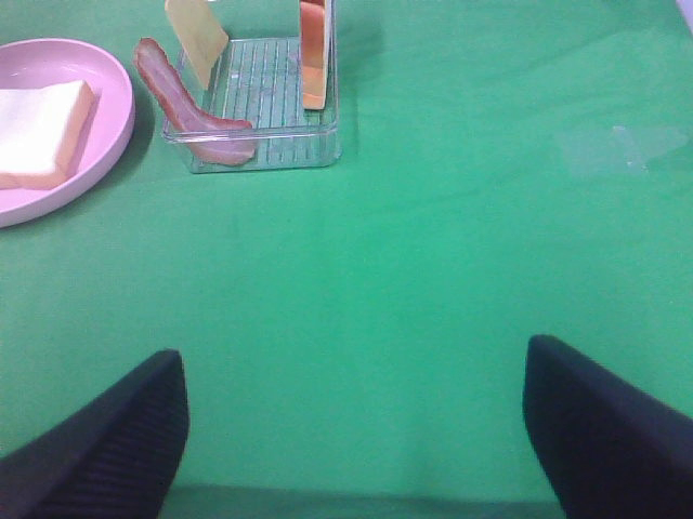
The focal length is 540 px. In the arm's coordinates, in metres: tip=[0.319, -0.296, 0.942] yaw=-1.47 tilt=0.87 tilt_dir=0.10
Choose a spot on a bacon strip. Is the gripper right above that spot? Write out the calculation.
Bacon strip: at (162, 80)
Going straight down, the gripper lands at: (336, 475)
Error right in the image ≈ -0.124 m
Error up in the image ≈ 0.260 m
Image right, in the arm's axes = (cos(yaw), sin(yaw)) = (cos(-1.47), sin(-1.47)) = (0.101, -0.995)
Image up, in the arm's axes = (-sin(yaw), cos(yaw)) = (0.995, 0.101)
Move = error right × image right + error up × image up = -0.124 × (0.101, -0.995) + 0.260 × (0.995, 0.101) = (0.246, 0.150) m
Goal = tip + move = (0.319, -0.296) + (0.246, 0.150) = (0.565, -0.146) m
Length of the move = √(0.246² + 0.150²) = 0.288 m
Lined up (within 0.02 m)? 0.288 ≥ 0.02, so no
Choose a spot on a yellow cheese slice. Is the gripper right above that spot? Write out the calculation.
Yellow cheese slice: at (198, 29)
Going straight down, the gripper lands at: (336, 475)
Error right in the image ≈ -0.118 m
Error up in the image ≈ 0.357 m
Image right, in the arm's axes = (cos(yaw), sin(yaw)) = (cos(-1.47), sin(-1.47)) = (0.101, -0.995)
Image up, in the arm's axes = (-sin(yaw), cos(yaw)) = (0.995, 0.101)
Move = error right × image right + error up × image up = -0.118 × (0.101, -0.995) + 0.357 × (0.995, 0.101) = (0.343, 0.153) m
Goal = tip + move = (0.319, -0.296) + (0.343, 0.153) = (0.662, -0.143) m
Length of the move = √(0.343² + 0.153²) = 0.376 m
Lined up (within 0.02 m)? 0.376 ≥ 0.02, so no
